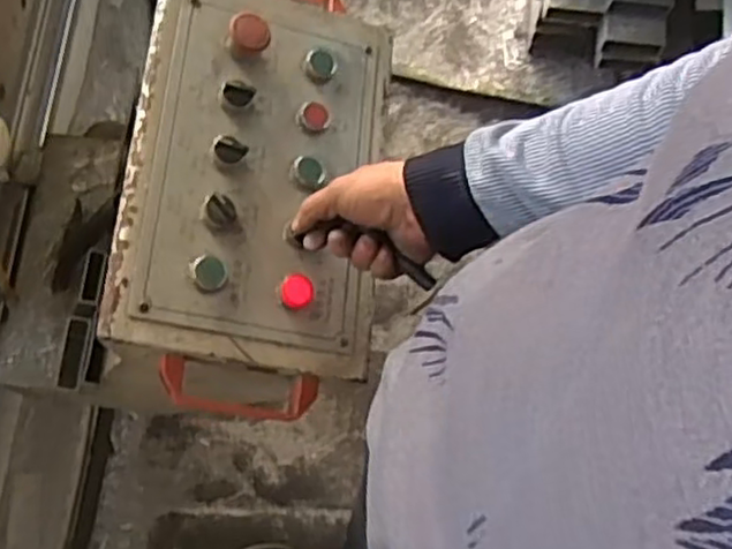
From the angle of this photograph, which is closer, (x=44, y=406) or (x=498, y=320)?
(x=498, y=320)

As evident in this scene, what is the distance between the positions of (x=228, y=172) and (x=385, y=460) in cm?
35.7

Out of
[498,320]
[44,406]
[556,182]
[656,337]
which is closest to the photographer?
[656,337]

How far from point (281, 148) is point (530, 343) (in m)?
0.43

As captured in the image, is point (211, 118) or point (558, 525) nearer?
point (558, 525)

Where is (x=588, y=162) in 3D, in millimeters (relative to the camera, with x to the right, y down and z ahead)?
(138, -71, 520)

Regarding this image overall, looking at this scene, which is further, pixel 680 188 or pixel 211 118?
pixel 211 118

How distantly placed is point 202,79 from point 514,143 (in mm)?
288

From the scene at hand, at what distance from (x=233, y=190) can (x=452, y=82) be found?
0.98 metres

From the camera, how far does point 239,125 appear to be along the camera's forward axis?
2.275 feet

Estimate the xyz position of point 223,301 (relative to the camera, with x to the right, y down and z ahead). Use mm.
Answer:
(-117, 22, 646)

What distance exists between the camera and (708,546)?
0.18 m

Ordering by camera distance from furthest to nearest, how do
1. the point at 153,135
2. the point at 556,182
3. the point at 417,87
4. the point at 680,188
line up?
the point at 417,87, the point at 153,135, the point at 556,182, the point at 680,188

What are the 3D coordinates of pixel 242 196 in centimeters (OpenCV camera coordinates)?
(-10.6, -6.7, 67.4)

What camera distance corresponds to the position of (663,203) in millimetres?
281

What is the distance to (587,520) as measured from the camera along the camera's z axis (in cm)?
22.5

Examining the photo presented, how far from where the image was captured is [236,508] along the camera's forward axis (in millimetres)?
1315

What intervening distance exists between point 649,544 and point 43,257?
93.3 cm

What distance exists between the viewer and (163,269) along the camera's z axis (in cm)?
63.5

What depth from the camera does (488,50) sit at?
5.209 feet

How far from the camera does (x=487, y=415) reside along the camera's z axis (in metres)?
0.32

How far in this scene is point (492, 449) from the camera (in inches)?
11.91

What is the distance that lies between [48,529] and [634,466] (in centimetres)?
112.8
